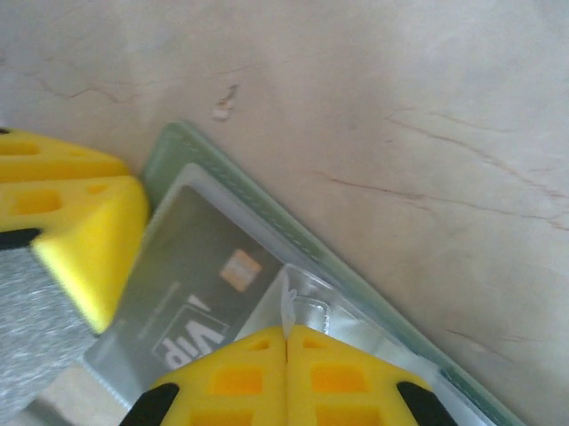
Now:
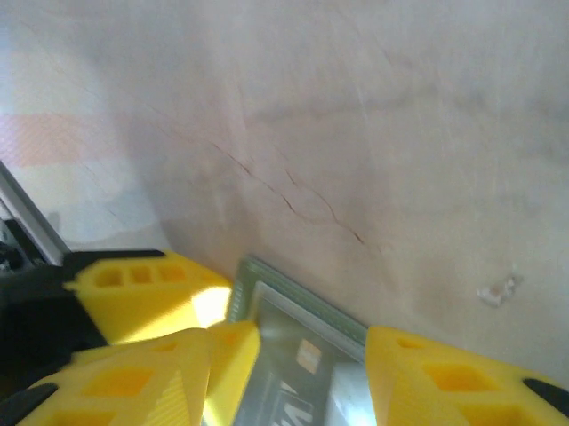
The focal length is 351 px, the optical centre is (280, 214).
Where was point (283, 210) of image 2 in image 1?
[44, 95]
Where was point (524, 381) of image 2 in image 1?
on the gripper
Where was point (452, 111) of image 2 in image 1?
out of view
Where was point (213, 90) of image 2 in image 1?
out of view
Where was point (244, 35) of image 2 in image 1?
out of view
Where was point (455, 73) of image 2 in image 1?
out of view
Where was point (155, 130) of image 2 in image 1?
out of view
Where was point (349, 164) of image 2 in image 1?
[88, 21]
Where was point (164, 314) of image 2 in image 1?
out of view
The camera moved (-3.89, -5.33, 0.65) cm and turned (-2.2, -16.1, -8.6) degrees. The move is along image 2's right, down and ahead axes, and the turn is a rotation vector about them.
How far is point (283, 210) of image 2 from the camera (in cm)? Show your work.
Same point in image 1: (44, 95)
Lens distortion: small
With the camera's turn undone = (44, 95) rotated by (2.2, 16.1, 8.6) degrees = (183, 72)
Parallax in y = 72 - 210 = -138 px
Pixels from centre = 72 - 214 = -142 px
Depth = (focal length × move down - pixels from centre × move ahead) / parallax = (351 × (-5.33) - (-142) × 0.65) / (-138) = (-1870.83 - (-92.3)) / (-138) = -1778.53 / (-138) = 12.9 cm
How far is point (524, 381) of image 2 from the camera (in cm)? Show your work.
Same point in image 1: it moves with the camera, so can't triangulate
Depth by eye ≈ 6.2 cm
